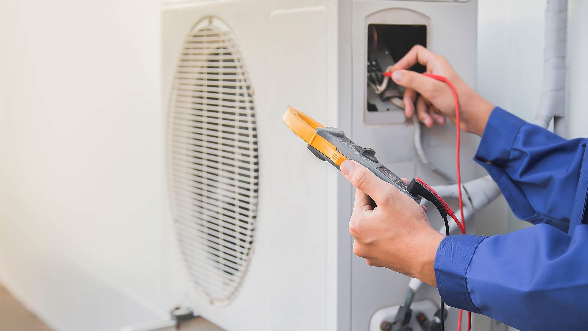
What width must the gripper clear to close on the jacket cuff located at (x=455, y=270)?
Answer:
around 5.0 centimetres
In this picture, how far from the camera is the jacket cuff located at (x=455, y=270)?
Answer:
around 118.2 centimetres
